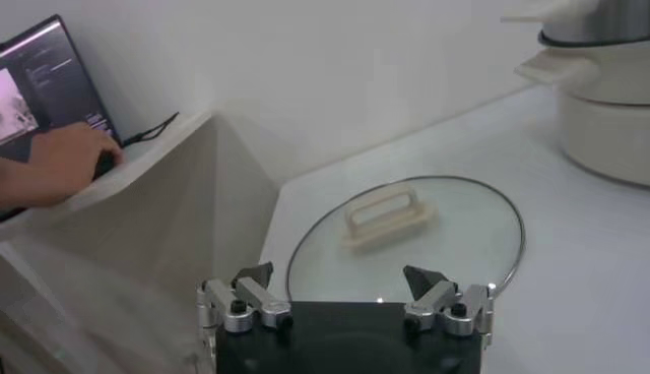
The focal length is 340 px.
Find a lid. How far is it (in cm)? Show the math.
Location: (439, 224)
Edges: (300, 243), (524, 235)
Size in the image = sqrt((524 - 300)**2 + (243 - 235)**2) = 224 px
Physical size ~ 27.9 cm
Depth = focal length * physical size / size in the image = 340 * 27.9 / 224 = 42.3 cm
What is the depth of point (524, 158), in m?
0.445
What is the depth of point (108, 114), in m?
0.615
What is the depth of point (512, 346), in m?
0.252
